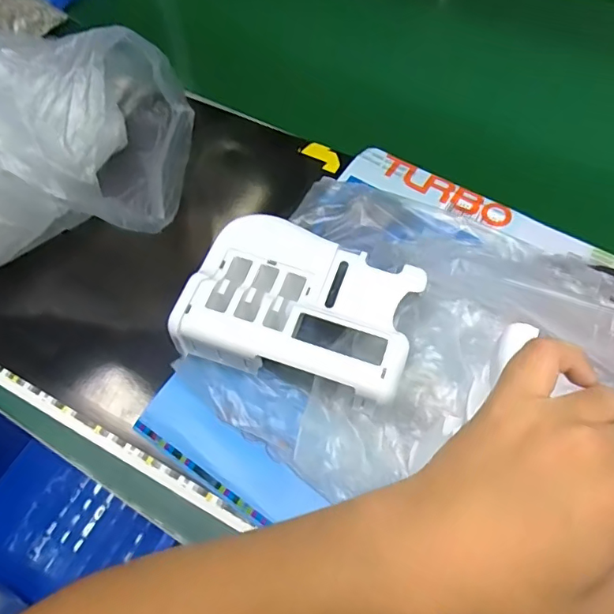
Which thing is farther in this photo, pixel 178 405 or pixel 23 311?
pixel 23 311

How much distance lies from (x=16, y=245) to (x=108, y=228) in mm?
103

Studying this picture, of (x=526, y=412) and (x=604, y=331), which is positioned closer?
(x=526, y=412)

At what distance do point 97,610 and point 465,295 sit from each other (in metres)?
0.341

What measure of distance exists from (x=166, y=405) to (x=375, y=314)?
18.7cm

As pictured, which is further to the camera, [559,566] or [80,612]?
[80,612]

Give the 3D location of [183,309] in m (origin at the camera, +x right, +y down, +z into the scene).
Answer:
(-0.095, 0.002, 0.394)

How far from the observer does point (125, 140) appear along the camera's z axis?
54.6 cm

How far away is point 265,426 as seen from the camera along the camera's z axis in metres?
0.398

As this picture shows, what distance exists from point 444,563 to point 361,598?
0.125 feet

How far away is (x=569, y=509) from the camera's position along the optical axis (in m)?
0.187

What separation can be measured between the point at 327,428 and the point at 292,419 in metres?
0.030

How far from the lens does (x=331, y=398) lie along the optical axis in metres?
0.403

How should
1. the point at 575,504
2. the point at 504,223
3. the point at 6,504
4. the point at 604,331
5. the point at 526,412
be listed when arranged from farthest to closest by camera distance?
the point at 6,504 → the point at 504,223 → the point at 604,331 → the point at 526,412 → the point at 575,504

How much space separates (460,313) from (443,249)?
0.185ft

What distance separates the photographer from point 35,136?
381mm

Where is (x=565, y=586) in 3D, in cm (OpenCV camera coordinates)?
(9.5, 10.3, 18.9)

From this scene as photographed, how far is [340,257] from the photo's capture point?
0.427 metres

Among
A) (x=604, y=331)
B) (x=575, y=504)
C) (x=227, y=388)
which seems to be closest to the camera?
(x=575, y=504)

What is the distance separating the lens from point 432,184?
1.696 ft

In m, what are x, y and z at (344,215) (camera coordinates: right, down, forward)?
(0.036, -0.089, 0.492)

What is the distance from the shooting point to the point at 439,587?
20.0 centimetres

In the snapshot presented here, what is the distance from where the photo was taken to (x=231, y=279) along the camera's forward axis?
0.418m
